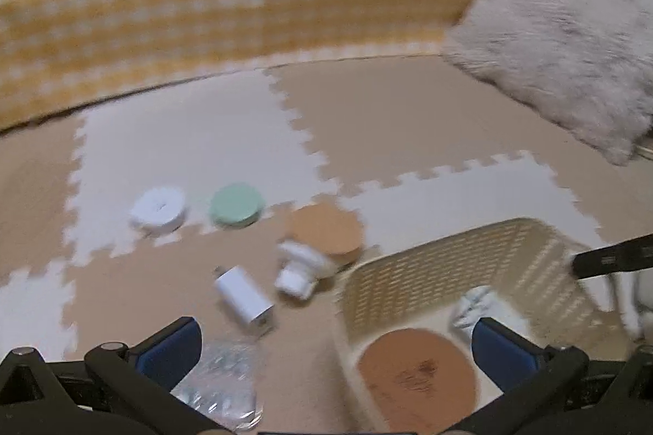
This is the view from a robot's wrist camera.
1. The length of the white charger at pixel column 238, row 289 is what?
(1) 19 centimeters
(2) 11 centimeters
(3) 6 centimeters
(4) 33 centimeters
(3)
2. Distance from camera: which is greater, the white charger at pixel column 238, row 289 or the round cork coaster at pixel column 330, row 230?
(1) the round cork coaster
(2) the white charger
(1)
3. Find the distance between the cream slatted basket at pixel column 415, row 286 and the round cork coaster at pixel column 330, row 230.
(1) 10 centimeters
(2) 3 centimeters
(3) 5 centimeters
(1)
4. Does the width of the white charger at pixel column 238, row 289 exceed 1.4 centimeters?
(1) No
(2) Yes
(2)
